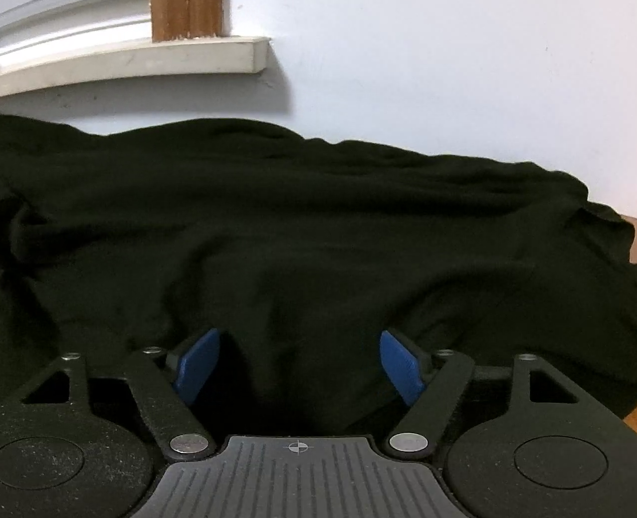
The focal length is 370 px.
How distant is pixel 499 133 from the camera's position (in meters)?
0.31

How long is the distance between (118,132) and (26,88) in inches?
5.05

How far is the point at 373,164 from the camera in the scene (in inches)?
11.36

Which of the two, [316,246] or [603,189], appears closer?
[316,246]

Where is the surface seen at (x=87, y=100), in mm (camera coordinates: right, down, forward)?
(-249, -172, 319)

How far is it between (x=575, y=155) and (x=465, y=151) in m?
0.13

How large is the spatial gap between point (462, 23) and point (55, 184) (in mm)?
367

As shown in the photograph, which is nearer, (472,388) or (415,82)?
(472,388)

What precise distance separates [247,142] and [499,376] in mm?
271

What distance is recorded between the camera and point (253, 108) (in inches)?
12.36

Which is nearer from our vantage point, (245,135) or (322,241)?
(322,241)

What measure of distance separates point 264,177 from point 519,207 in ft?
0.66

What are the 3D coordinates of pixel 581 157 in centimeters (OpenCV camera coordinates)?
(27.8, -10.4, 31.0)

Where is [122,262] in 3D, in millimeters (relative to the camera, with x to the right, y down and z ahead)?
(-116, 2, 200)

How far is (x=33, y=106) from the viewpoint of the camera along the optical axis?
0.33 meters

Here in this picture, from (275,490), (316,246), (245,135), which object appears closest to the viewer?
(275,490)

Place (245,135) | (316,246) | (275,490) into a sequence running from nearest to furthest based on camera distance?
(275,490)
(316,246)
(245,135)

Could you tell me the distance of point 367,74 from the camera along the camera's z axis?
28.9 cm

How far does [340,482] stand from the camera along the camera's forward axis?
5.1 cm

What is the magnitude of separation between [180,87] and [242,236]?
19.3 cm

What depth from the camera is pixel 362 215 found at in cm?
24.5

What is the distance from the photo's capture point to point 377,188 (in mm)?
251

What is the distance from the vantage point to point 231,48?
25.5cm
